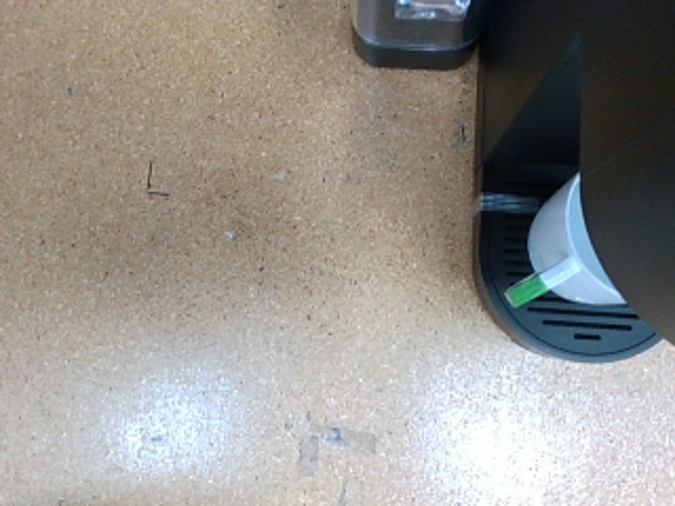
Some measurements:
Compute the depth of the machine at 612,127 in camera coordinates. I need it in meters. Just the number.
0.192
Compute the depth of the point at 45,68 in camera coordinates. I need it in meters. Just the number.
0.409
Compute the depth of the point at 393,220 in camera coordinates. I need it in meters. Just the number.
0.391
